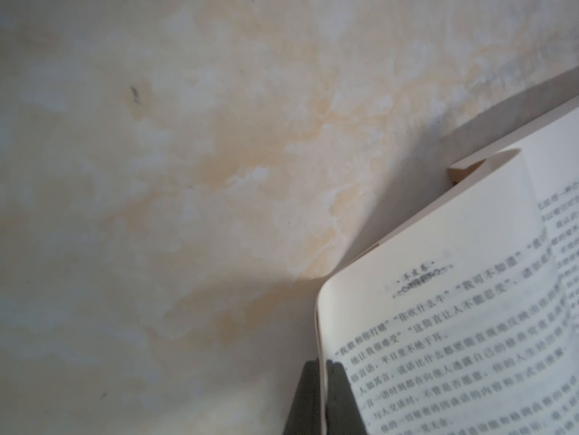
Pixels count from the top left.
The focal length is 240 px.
[request] Please tell me the depth of the spot at x=135, y=336 as seen from the camera. Report lengths in centimetres. Number only.
[reply] 9.0
[request] What's the camera's distance to the spot at x=284, y=102, in centimetres? Number only.
[reply] 8.4
[request] Give an estimate of the distance between the spot at x=522, y=193 and the spot at x=468, y=36. Report lengths in centimetres. Number only.
[reply] 5.9
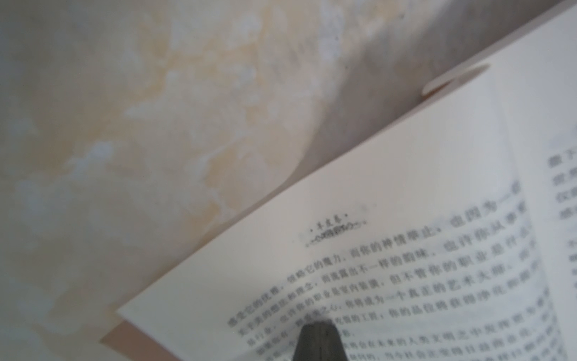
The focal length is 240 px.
[request] Please tell me the depth of the spot at x=435, y=181 as seen from the camera. Report lengths in centimetres. Number only.
[reply] 6.4
[request] What's the camera's distance to the spot at x=289, y=132, in centimetres? Number only.
[reply] 7.1
[request] Give an estimate of the distance between the spot at x=431, y=240 and the spot at x=312, y=338. Report lengths in centimetres. Number only.
[reply] 4.9
